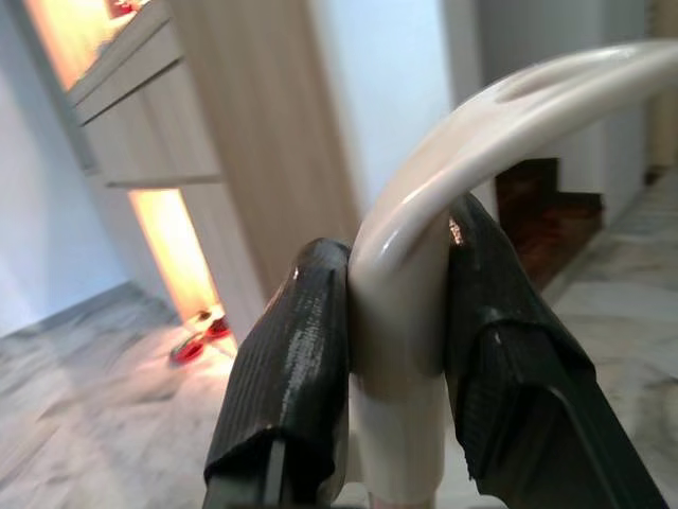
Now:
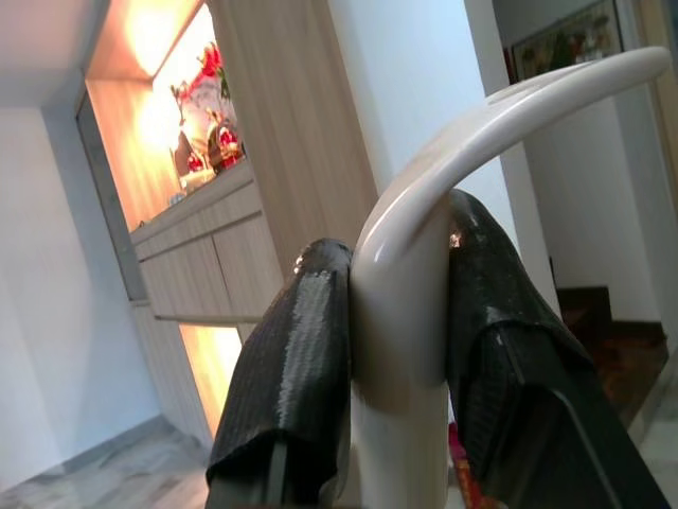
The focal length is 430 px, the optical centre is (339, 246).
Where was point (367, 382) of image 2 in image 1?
on the gripper
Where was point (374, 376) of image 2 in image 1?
on the gripper
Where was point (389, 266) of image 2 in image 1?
moved
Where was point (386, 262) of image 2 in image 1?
moved
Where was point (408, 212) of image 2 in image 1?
moved
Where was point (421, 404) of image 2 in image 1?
on the gripper
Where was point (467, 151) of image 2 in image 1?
moved
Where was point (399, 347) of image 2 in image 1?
moved
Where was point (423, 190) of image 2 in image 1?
moved
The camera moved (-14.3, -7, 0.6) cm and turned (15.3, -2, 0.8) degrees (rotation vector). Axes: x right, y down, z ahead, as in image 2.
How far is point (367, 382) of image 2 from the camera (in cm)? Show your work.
Same point in image 1: it moves with the camera, so can't triangulate
Estimated depth ≈ 8.3 cm
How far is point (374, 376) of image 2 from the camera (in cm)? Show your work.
Same point in image 1: it moves with the camera, so can't triangulate
Estimated depth ≈ 8.1 cm
